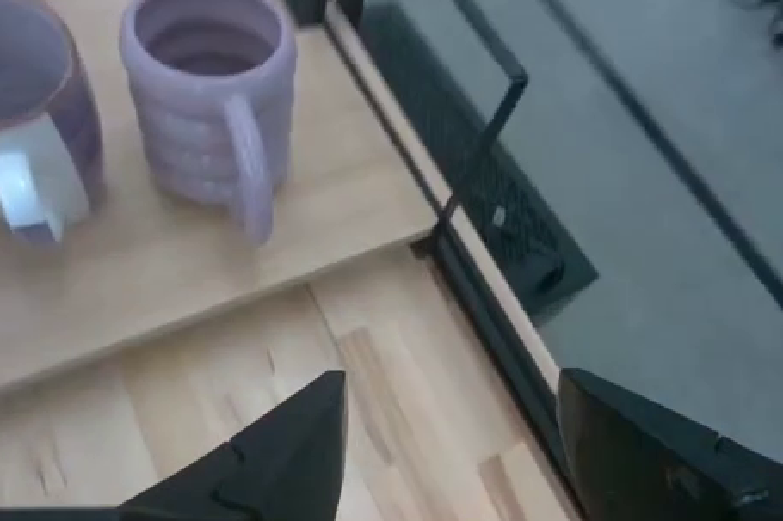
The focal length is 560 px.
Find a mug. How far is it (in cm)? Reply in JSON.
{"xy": [209, 50], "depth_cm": 30.8}
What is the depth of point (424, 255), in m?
0.424
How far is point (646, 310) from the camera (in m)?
1.522
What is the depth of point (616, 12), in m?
2.069
